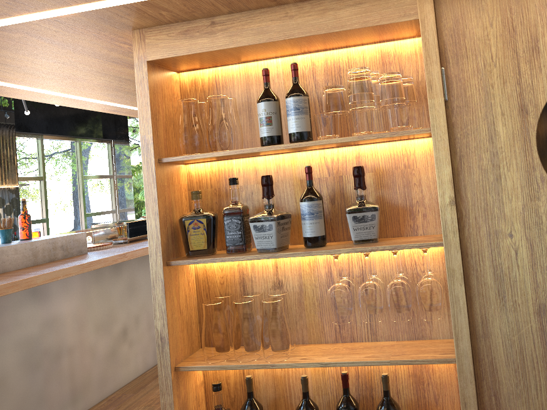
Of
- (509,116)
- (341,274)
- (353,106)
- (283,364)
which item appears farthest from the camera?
(341,274)

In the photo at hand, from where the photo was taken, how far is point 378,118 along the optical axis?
196cm

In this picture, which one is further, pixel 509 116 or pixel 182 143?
pixel 182 143

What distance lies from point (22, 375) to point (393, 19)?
3.04 metres

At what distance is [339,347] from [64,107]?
9242 millimetres

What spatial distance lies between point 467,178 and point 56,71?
6.36ft

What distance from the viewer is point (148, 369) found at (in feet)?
15.9

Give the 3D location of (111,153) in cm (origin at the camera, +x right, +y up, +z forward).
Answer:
(-324, 105, 1155)

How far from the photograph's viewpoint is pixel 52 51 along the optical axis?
2314 millimetres

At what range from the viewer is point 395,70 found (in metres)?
2.03

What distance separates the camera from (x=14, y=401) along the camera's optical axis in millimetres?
3515

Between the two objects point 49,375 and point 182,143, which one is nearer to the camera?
point 182,143

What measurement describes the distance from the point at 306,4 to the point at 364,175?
0.64m

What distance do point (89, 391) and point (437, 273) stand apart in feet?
9.77

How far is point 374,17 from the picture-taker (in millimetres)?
1804

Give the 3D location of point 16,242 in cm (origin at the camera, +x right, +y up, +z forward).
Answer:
(-161, -22, 375)

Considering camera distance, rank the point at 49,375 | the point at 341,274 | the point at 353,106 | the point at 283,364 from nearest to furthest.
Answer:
1. the point at 353,106
2. the point at 283,364
3. the point at 341,274
4. the point at 49,375

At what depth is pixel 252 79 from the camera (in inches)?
86.9

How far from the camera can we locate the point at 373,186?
2082 mm

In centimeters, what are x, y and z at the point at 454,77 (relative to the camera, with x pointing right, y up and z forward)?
(60, 42, 176)

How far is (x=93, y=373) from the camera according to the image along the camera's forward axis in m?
4.19

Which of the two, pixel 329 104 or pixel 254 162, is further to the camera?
pixel 254 162

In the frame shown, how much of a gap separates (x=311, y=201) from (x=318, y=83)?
47 cm
